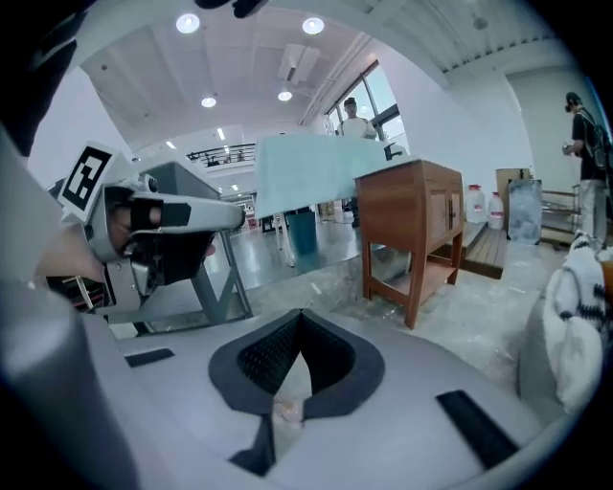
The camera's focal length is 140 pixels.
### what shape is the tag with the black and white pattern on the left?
Square

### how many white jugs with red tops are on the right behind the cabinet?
There are two of them.

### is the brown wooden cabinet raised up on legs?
Yes, it stands on legs.

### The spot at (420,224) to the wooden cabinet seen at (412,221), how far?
3.4 cm

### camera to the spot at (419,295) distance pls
50.1 cm

